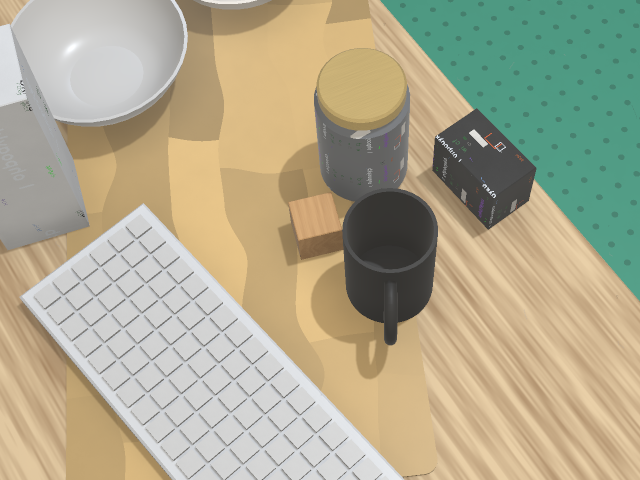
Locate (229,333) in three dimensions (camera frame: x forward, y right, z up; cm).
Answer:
(89.9, -7.2, -7.5)

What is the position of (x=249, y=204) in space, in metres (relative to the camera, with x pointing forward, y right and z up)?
(0.971, -0.061, 0.031)

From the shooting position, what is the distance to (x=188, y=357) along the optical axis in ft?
2.923

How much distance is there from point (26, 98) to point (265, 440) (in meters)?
0.309

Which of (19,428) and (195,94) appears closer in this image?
(19,428)

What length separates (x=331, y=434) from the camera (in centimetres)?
85.7

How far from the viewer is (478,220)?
0.955 meters

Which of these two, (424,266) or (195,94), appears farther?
(195,94)

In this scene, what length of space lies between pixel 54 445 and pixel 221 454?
136 millimetres

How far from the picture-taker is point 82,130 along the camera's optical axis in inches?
39.92

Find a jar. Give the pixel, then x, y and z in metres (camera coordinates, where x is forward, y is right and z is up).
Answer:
(362, 122), at (0.855, 0.032, 0.089)

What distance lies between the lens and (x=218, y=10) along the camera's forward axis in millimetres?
1069

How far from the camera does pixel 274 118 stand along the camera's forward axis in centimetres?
101.0

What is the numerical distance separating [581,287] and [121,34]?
48.1cm

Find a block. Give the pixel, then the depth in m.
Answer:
(316, 225), 0.916 m

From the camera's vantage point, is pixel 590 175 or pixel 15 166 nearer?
pixel 15 166

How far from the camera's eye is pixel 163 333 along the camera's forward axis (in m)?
0.901

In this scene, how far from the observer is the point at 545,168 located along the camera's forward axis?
174.5 cm

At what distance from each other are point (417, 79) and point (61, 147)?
12.80 inches
